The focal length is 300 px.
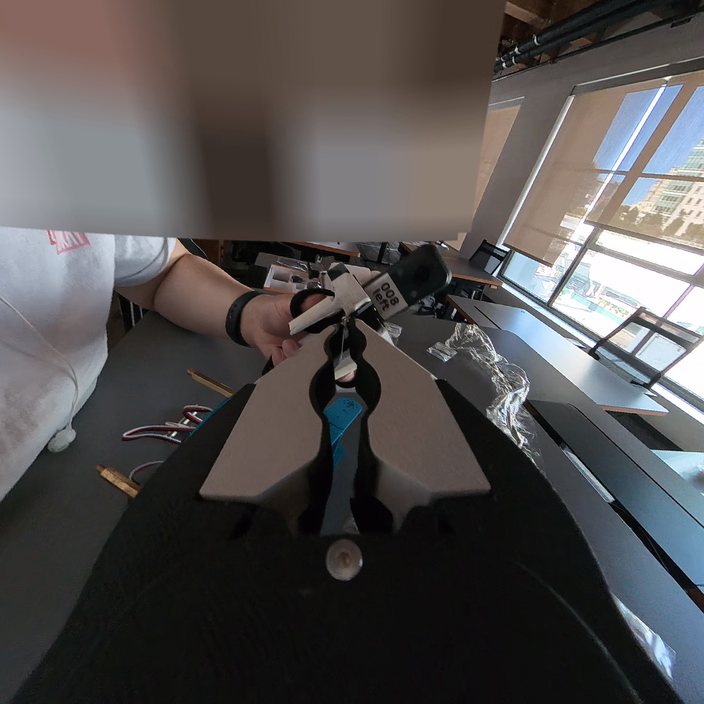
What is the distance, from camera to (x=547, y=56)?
395.6 cm

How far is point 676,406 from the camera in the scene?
2521 mm

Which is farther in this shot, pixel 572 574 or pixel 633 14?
pixel 633 14

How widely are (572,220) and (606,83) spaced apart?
1.43 metres

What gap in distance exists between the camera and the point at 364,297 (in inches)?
6.84

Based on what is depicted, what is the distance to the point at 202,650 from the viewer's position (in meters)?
0.04

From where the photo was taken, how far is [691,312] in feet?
8.94

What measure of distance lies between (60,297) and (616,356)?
9.546 feet

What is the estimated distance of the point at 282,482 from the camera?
66 millimetres

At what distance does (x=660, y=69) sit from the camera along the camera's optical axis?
287.2 centimetres

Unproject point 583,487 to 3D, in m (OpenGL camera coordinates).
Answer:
(0.274, -0.158, -0.359)

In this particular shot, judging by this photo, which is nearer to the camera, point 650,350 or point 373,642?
point 373,642

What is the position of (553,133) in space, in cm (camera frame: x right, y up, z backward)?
(267.0, 291.5, -398.1)

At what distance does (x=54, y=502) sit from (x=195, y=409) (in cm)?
11.9

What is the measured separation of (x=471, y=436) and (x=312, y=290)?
175mm

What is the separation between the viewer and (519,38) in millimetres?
3862

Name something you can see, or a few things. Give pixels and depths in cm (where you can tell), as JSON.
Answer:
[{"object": "dark table", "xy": [177, 353], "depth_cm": 38.3}, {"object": "thin metal rod", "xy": [342, 343]}]

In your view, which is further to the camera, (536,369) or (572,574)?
(536,369)
